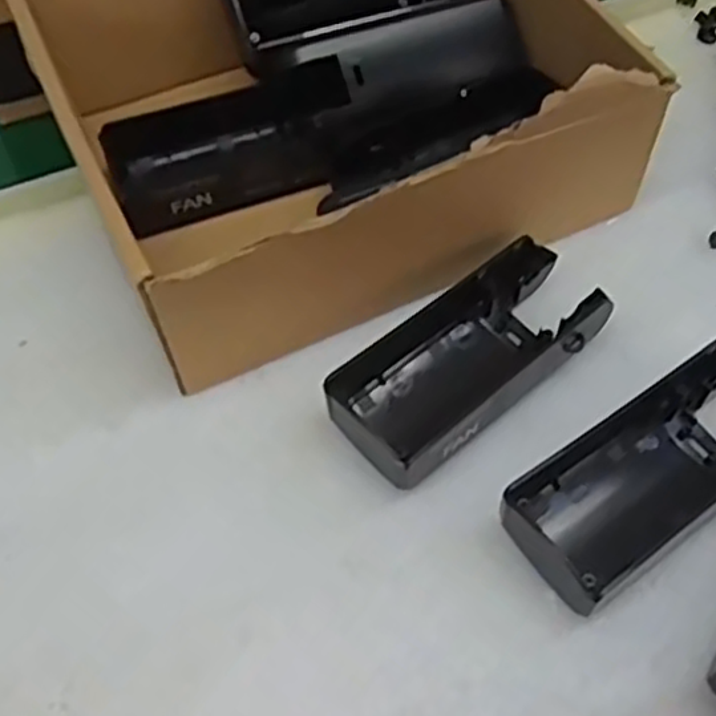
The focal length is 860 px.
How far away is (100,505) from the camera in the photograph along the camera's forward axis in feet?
0.995

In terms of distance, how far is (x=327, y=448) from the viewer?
0.314m

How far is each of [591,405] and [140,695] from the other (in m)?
0.179

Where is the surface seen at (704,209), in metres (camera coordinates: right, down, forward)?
(0.154, -0.066, 0.373)

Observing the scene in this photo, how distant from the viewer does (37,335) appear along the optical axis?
0.347m

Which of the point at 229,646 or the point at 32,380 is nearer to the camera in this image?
the point at 229,646

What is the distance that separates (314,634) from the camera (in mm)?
277

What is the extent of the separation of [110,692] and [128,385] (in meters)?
0.110

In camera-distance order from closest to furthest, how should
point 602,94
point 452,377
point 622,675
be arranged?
point 622,675 < point 602,94 < point 452,377

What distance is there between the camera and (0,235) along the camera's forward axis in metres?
0.368

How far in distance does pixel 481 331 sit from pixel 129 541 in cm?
14.8

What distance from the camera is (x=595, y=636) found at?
0.886 feet

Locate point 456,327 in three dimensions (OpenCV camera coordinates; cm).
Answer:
(3.8, -1.2, 33.4)

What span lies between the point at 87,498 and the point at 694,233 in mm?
268

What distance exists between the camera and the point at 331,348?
334 millimetres

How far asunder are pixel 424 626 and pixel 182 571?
8.0cm

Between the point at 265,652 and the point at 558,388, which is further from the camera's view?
the point at 558,388

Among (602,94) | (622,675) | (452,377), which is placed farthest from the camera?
(452,377)

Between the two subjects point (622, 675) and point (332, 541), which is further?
point (332, 541)

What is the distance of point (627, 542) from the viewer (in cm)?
28.5

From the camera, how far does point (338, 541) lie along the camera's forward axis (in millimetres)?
295

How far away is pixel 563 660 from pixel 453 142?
226mm

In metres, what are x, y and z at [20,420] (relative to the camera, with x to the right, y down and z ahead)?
(-0.124, 0.023, 0.329)
